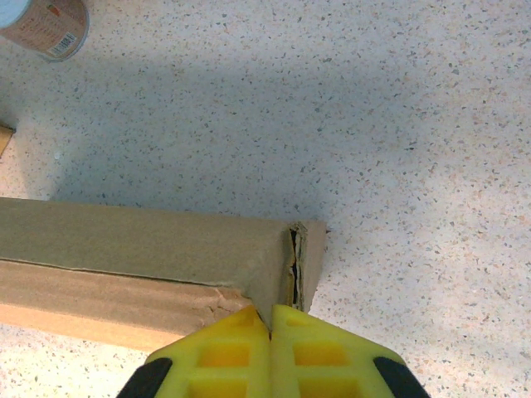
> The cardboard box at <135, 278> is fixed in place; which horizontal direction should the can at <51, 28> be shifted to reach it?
right
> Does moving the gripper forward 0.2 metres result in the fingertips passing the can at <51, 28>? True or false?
false
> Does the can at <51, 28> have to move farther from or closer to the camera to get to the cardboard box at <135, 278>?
closer
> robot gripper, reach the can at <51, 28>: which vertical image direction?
up
